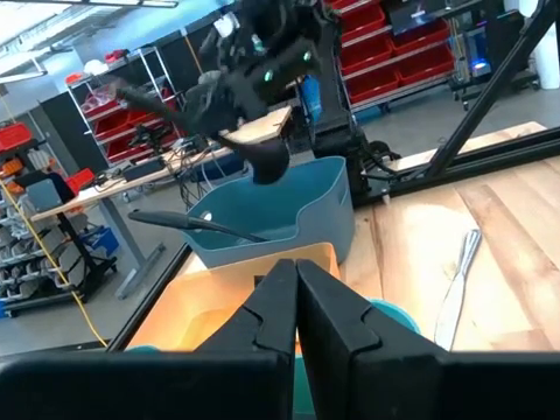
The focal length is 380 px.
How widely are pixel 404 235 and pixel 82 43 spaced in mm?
4956

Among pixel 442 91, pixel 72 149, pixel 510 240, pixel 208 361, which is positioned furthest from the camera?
pixel 72 149

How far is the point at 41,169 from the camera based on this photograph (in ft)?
8.12

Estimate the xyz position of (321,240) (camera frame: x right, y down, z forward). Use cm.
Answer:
(5.5, 4.2, 51.1)

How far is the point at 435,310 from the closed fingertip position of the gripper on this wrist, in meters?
0.36

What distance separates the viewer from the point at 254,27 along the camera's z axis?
0.48m

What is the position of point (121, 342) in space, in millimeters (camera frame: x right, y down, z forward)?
(-237, 198, 550)

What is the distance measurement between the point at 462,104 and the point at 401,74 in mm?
666

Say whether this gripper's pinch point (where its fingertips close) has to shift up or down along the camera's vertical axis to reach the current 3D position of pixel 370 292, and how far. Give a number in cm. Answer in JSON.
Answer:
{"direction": "down", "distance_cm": 8.3}

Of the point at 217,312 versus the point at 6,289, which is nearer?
the point at 217,312

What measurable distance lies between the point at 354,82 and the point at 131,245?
2662 millimetres

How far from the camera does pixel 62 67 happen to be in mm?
4428

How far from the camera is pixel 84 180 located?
2545 millimetres

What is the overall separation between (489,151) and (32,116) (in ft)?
17.21

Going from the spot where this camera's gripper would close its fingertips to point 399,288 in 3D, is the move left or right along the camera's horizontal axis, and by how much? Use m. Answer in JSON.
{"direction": "right", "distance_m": 0.141}

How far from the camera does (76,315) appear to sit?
2598 mm

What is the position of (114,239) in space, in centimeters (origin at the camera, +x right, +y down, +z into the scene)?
(-146.4, 26.4, 326.5)

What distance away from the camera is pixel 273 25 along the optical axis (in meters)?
0.48

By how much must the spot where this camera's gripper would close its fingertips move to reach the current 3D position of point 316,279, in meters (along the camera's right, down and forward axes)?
(0.004, -0.004, -0.021)

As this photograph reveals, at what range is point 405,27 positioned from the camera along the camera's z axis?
3.55 metres

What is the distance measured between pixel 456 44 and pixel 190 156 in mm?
2778

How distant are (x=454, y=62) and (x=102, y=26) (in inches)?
150.54

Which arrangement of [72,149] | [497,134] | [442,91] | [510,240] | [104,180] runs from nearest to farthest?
[510,240] → [497,134] → [104,180] → [442,91] → [72,149]

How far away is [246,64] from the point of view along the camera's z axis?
491 mm

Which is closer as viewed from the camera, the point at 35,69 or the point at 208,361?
the point at 208,361

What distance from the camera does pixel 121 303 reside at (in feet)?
8.19

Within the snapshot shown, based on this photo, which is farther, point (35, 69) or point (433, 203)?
point (35, 69)
